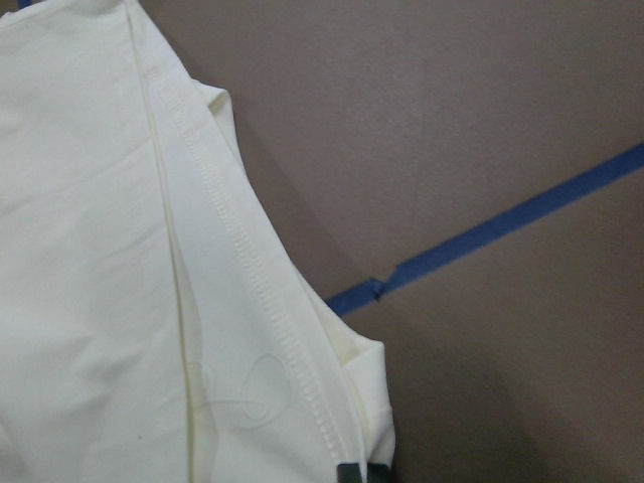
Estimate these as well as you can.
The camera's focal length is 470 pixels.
What's the distance from my viewpoint to the point at (361, 157)? -> 235 millimetres
How far away does the point at (90, 33) sit from the point where this was shot? -> 300 millimetres
How far from the camera would you say the point at (607, 314) is? -> 189 millimetres
Say the depth of the point at (10, 229). -> 258 millimetres
Under 300 millimetres from the camera, the point at (557, 313)? -> yep
So how far away from us is the point at (513, 97) in this picture? -> 230 millimetres
What's the camera depth reading for the point at (384, 289)? -> 210 millimetres
